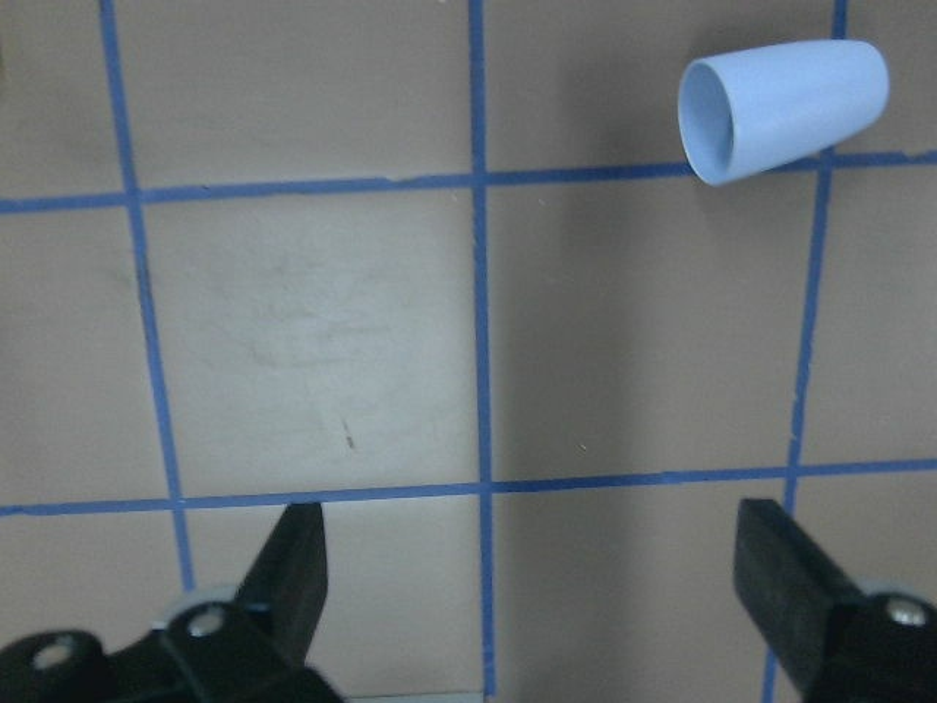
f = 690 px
Give the up/down error between the gripper's forward axis and the cup seen at column 759, row 109, measured in the wrist camera view.
Up by 12.5 centimetres.
How far does the hand need to go straight ahead to be even with the cup seen at column 759, row 109?
Approximately 27.0 centimetres.
Am I to the right of the cup seen at column 759, row 109, meaning I should slide left? Yes or no?
No.
